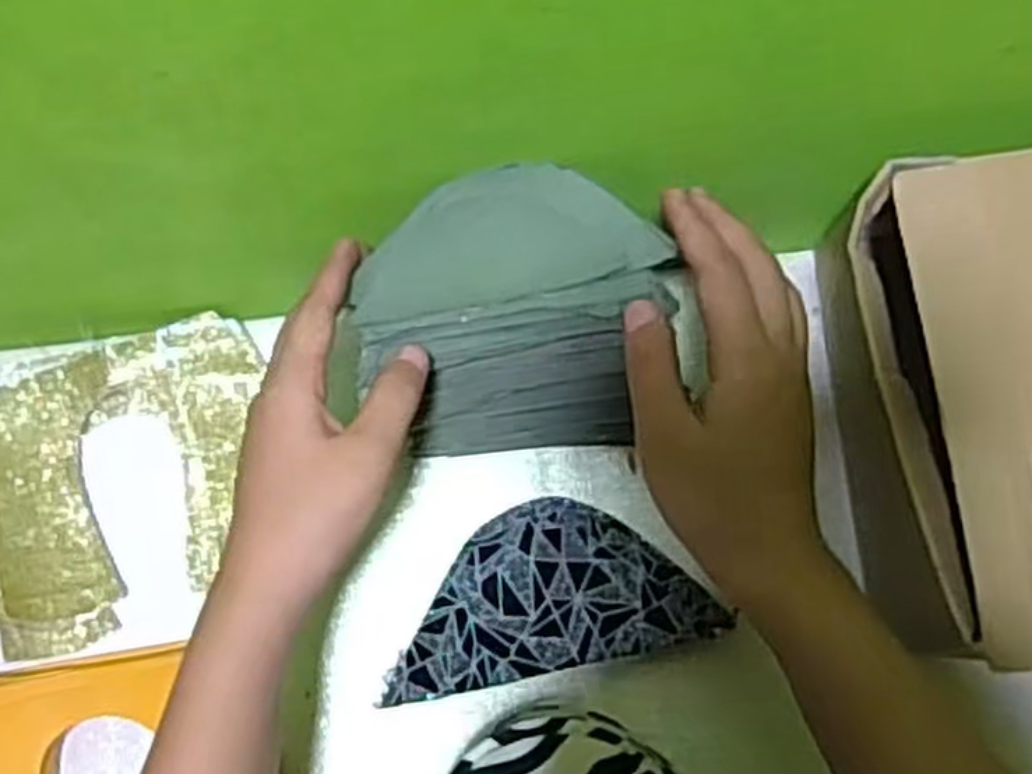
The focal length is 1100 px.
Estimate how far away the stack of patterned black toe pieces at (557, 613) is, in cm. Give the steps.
Edges: (383, 690), (734, 617)
True size ≈ 16.4 cm
Size in the image = sqrt((734 - 383)^2 + (690 - 617)^2) = 359 px
Depth = focal length * true size / size in the image = 1100 * 16.4 / 359 = 50.3 cm
